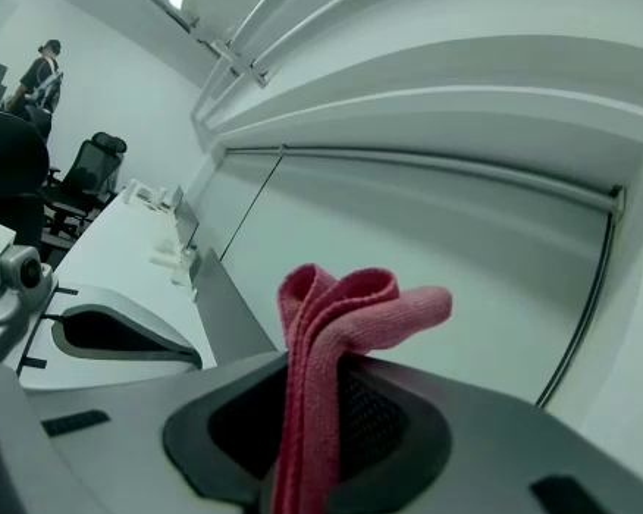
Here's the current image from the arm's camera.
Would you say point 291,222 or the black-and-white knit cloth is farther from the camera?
There isn't a black-and-white knit cloth in this view.

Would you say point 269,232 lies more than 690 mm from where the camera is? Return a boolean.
true

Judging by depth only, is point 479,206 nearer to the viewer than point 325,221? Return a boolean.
true

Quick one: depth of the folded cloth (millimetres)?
Around 100 mm.

